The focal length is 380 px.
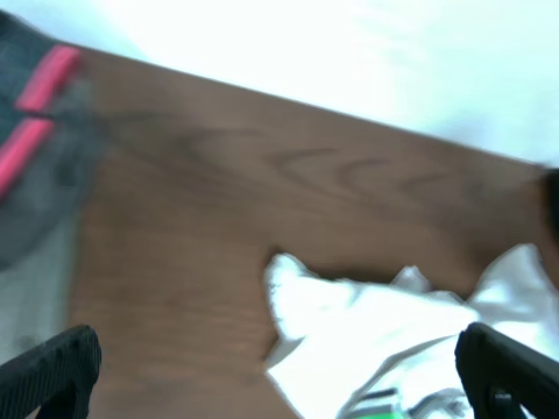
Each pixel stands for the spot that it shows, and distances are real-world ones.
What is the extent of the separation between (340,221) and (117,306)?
269 millimetres

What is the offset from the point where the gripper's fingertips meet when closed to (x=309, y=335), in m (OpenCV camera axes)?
(0.030, 0.089, 0.272)

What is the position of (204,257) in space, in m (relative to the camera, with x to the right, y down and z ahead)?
(-0.076, 0.049, 0.385)

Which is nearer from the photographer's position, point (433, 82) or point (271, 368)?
point (271, 368)

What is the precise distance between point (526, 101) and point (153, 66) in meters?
0.513

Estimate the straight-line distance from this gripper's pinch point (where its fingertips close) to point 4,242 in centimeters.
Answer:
24.4

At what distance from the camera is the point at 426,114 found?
1.830ft

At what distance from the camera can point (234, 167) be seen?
0.442 metres

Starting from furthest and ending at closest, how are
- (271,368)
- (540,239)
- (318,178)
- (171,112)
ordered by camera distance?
(540,239)
(318,178)
(171,112)
(271,368)

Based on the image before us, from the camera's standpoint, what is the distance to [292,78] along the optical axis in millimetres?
484

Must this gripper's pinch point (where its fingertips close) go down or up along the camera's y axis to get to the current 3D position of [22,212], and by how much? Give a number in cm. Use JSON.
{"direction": "up", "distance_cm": 3.2}

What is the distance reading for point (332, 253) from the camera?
1.472ft

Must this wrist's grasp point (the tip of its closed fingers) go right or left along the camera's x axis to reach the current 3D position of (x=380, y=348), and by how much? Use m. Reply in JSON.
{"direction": "right", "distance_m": 0.095}

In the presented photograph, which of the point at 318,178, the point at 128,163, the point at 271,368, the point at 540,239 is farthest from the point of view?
the point at 540,239

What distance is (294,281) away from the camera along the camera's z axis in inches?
14.66

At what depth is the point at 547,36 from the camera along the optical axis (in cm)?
43.1

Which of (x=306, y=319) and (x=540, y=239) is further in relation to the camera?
(x=540, y=239)

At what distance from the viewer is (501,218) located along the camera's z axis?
1.972ft

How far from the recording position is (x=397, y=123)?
1.892 feet

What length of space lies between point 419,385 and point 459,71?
378 millimetres

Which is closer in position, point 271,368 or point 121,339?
point 121,339

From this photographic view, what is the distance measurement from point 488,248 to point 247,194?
1.242 ft

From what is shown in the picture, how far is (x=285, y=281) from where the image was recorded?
1.233 ft

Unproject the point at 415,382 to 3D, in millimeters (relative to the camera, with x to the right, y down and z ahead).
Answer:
(120, 154, 333)

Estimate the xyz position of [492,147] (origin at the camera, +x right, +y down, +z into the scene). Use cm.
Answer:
(36.4, -10.7, 64.3)

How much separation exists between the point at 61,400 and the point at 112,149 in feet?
1.151

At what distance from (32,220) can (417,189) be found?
0.472 meters
